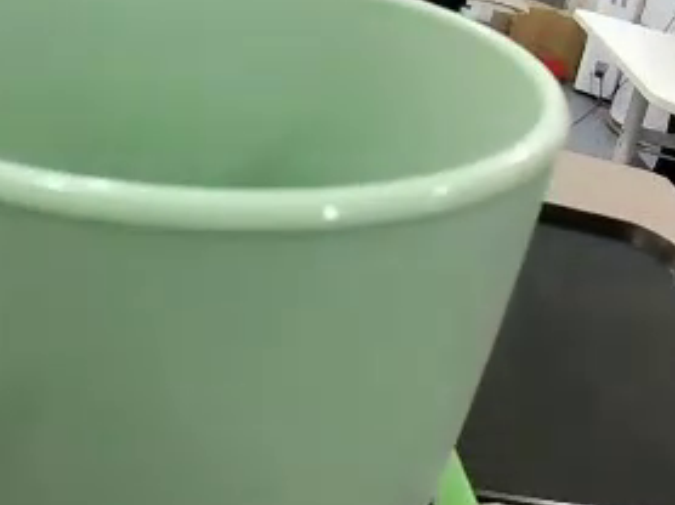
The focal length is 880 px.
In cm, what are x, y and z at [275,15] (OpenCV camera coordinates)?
(-0.8, -3.3, 11.8)

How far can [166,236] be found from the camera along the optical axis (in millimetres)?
59

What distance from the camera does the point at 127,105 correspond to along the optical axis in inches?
4.72

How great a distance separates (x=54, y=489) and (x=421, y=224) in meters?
0.040

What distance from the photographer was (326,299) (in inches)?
2.57

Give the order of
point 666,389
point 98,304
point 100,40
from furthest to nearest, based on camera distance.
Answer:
point 666,389 > point 100,40 > point 98,304

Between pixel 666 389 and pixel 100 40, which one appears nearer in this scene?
pixel 100 40

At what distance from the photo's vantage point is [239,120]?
124 mm

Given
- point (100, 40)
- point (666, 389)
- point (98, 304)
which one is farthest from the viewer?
point (666, 389)

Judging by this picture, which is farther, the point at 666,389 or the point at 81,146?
the point at 666,389

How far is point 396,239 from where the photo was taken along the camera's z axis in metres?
0.065

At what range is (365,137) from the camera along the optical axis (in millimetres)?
119

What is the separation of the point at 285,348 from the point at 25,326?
20 mm

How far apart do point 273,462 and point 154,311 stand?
20mm

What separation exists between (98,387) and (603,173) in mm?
816

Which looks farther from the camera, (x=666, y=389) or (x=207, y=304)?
(x=666, y=389)

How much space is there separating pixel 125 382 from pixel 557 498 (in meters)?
0.382

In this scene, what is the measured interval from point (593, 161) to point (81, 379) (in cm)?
84.6

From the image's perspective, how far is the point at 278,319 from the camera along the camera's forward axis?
0.065 meters

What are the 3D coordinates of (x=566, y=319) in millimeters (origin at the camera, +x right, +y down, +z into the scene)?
(151, 45, 563)

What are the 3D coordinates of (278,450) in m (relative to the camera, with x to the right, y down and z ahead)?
(-0.005, 0.017, 0.073)

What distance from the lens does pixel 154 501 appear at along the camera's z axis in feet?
0.244

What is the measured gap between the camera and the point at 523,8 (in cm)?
409.3
